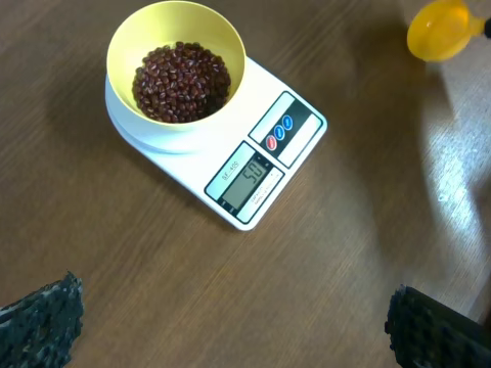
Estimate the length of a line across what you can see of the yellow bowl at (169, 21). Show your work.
Actual size ≈ 11.7 cm
Edges: (115, 32), (235, 92)
Apparent size = √((235 − 115)² + (92 − 32)²) = 134 px
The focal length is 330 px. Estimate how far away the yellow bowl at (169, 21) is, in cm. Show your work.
Distance from the camera = focal length × actual size / apparent size = 330 × 11.7 / 134 = 28.8 cm
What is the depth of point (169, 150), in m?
0.322
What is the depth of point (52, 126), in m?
0.352
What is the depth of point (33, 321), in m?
0.073
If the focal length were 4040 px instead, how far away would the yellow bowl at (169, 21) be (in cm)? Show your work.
Distance from the camera = focal length × actual size / apparent size = 4040 × 11.7 / 134 = 352.7 cm
